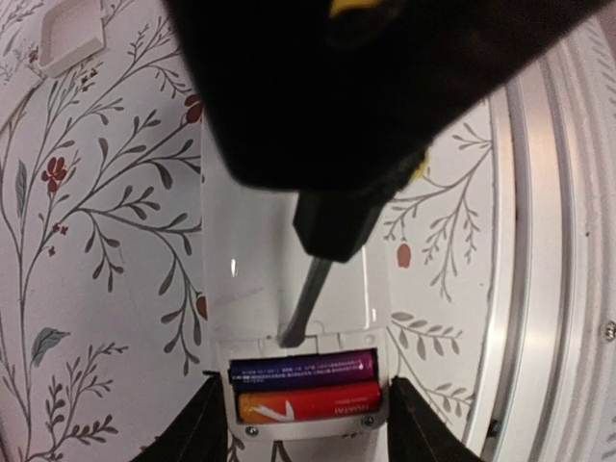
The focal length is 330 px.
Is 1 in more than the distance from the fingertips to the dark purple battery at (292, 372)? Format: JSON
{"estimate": true}
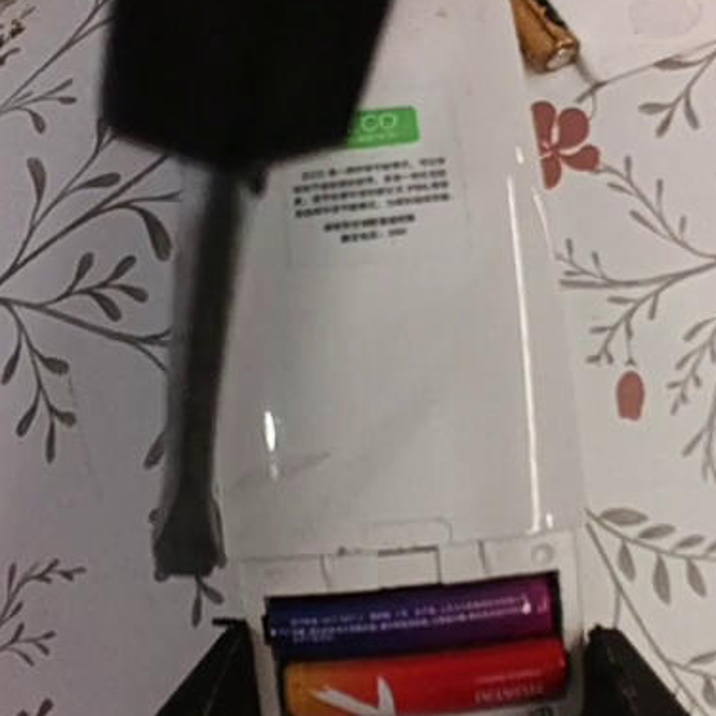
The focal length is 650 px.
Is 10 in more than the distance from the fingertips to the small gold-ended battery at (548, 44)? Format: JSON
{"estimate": true}
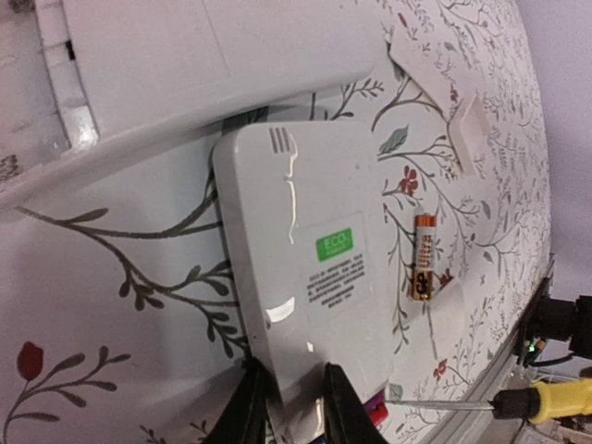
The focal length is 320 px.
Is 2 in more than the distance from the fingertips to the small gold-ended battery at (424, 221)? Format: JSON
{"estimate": false}
